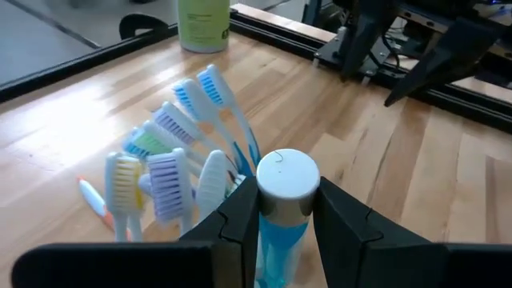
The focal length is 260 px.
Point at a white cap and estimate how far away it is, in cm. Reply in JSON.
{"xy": [286, 171], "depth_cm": 9.1}
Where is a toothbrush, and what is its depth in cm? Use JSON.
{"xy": [216, 87], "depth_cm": 16.9}
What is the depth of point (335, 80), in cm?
49.3
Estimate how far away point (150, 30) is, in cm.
52.9
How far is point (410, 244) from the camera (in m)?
0.056
